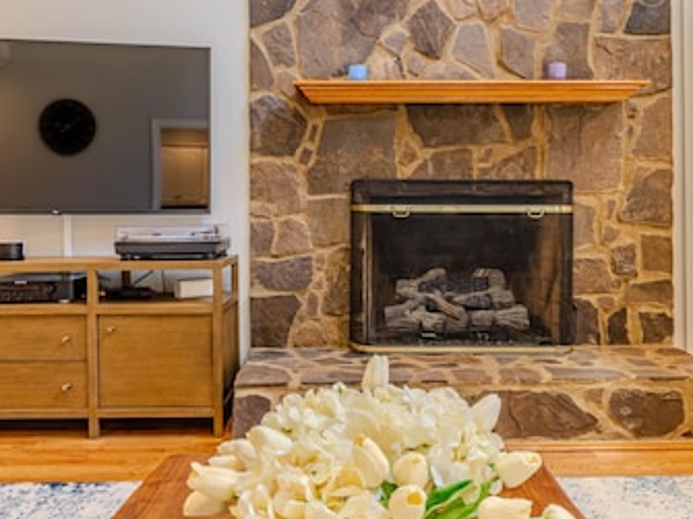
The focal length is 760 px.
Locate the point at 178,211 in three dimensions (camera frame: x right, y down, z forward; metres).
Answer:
(-0.74, -0.21, 3.36)

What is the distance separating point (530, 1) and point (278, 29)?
1181 millimetres

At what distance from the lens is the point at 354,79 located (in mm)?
3262

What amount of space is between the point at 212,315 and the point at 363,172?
0.96 metres

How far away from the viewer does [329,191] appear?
3.49m

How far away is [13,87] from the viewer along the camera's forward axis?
10.5 feet

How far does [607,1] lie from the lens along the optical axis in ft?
11.3

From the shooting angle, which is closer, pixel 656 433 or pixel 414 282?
pixel 656 433

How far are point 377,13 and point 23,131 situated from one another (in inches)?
64.7

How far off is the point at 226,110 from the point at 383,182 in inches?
31.5

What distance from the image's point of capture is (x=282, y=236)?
3502 mm

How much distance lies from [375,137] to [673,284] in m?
1.55

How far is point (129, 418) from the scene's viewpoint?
3.27 m

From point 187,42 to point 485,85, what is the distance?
1.37 m

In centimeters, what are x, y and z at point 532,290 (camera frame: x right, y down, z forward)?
(87, 14, 354)

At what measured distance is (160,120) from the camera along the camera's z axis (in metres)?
3.29

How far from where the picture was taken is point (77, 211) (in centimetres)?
329

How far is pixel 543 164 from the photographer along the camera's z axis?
348 centimetres

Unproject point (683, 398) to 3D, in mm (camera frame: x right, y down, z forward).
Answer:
(1316, 537, 2969)
